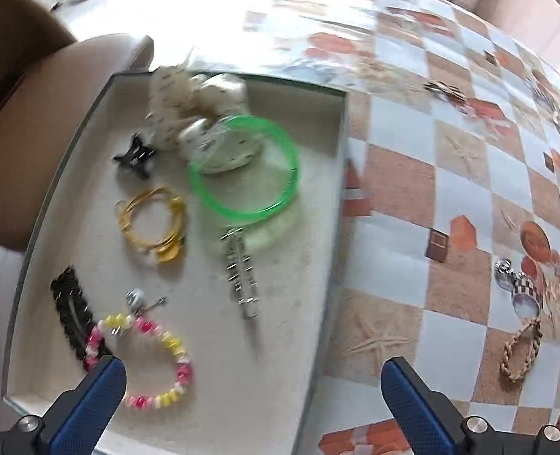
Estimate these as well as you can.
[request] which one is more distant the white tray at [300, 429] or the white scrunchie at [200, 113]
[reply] the white scrunchie
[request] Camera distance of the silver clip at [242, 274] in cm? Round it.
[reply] 20 centimetres
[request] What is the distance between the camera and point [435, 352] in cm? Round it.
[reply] 20 centimetres
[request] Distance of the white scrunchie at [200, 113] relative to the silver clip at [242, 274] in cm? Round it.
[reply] 13 centimetres
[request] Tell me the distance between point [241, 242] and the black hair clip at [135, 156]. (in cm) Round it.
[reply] 11 centimetres
